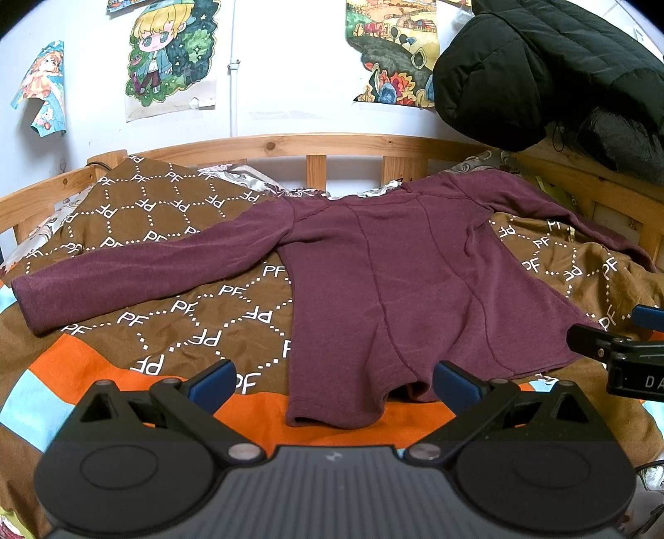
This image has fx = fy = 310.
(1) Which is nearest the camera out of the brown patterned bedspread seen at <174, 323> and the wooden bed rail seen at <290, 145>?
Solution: In the comparison between the brown patterned bedspread seen at <174, 323> and the wooden bed rail seen at <290, 145>, the closer to the camera is the brown patterned bedspread.
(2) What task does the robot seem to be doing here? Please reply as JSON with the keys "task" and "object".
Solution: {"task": "folding or arranging clothing", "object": "long-sleeved maroon top"}
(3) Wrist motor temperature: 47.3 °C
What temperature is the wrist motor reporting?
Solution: 47.3 °C
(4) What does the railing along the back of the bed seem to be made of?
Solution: Wood
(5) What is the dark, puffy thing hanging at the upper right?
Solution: A padded jacket
